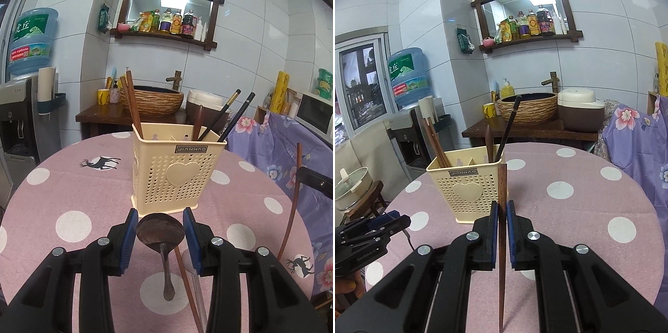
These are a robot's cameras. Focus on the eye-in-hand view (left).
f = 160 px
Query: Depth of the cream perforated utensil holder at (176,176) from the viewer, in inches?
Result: ~9.6 in
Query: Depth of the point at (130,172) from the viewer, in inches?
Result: ~15.3 in
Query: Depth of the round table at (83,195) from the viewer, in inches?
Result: ~11.6 in
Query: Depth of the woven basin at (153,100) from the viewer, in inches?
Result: ~29.2 in
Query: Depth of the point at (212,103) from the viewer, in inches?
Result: ~27.4 in
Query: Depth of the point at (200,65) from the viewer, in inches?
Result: ~39.2 in
